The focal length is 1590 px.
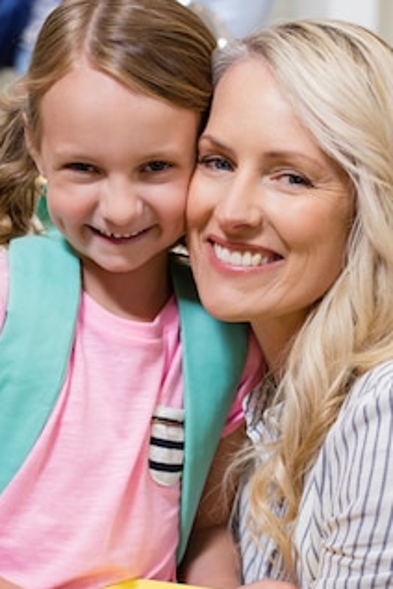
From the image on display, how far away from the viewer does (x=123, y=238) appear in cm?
131

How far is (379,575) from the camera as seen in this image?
116cm

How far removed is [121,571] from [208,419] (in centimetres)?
15

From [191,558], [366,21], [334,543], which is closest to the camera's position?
[334,543]

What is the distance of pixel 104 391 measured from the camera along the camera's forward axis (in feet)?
4.36

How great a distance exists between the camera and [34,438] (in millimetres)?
1302

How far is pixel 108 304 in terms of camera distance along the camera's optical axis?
137 centimetres

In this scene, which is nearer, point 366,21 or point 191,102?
point 191,102

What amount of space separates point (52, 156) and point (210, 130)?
0.43ft

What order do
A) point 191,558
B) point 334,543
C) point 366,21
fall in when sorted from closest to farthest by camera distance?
point 334,543
point 191,558
point 366,21

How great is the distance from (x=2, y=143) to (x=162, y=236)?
209 mm

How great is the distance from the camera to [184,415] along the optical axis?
1348 millimetres

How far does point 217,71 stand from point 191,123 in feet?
0.17

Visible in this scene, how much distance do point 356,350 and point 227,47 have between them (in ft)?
0.91

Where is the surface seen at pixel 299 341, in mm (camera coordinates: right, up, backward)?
(85, -39, -1317)

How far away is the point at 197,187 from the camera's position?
51.4 inches

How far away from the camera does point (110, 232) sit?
130 cm

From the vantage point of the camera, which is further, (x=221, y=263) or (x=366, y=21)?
(x=366, y=21)

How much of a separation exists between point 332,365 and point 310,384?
0.08 ft

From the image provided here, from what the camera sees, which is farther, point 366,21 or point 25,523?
point 366,21

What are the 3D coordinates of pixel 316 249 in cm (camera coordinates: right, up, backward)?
(10, 4, -129)

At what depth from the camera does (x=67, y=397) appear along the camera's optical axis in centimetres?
132

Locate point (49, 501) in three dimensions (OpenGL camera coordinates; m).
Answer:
(-0.12, -0.17, -1.31)
